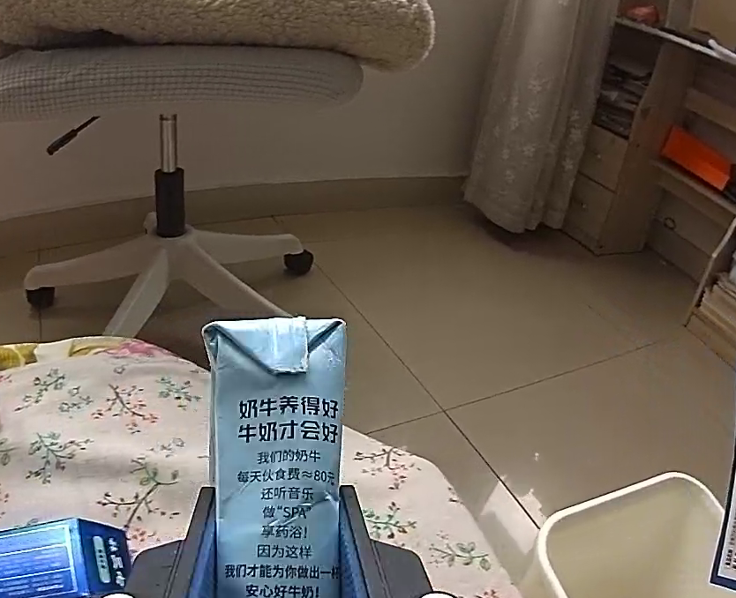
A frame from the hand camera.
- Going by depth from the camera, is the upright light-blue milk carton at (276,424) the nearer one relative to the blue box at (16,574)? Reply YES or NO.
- YES.
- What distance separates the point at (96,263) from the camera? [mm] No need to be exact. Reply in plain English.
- The depth is 873 mm.
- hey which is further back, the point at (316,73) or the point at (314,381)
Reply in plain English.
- Farther: the point at (316,73)
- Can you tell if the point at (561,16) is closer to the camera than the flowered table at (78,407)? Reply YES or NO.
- NO.
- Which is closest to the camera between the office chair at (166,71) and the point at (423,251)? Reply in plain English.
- The office chair at (166,71), I think.
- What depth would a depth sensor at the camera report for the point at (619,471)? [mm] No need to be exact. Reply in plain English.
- 810 mm or so.
